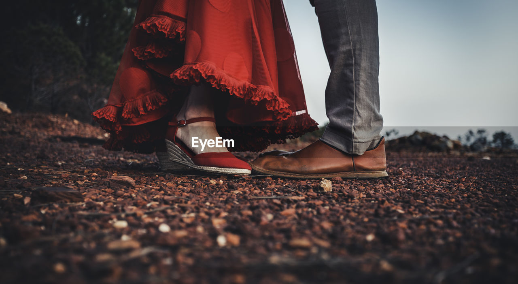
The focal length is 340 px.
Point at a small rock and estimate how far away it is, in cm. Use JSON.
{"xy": [123, 244], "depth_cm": 36.1}
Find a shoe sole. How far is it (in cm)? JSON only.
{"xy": [325, 175], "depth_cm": 73.4}
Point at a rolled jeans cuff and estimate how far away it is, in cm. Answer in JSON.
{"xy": [347, 142], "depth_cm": 73.0}
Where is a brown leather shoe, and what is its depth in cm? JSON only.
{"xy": [325, 163], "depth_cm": 73.2}
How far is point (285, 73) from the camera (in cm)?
84.8
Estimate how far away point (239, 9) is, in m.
0.73
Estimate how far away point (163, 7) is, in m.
0.70
